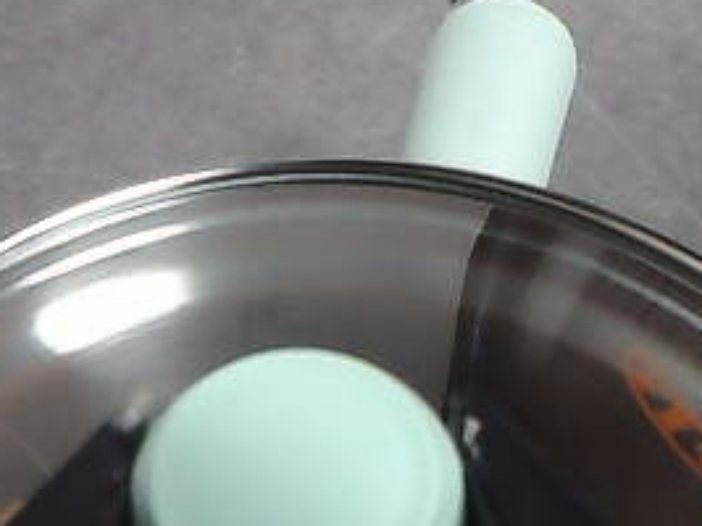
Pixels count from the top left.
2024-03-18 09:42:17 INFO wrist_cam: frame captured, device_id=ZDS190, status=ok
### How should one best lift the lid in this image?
Grasp it by the knob.

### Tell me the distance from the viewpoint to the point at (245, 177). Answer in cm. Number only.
19.3

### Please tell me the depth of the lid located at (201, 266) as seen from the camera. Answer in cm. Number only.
18.9

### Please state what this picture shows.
The picture shows a close view of a transparent lid with a pale mint-green knob, with a matching handle extending beyond its rim over a grey surface.

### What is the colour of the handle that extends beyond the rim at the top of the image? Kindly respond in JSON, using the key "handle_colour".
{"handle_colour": "mint green"}

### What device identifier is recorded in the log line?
ZDS190

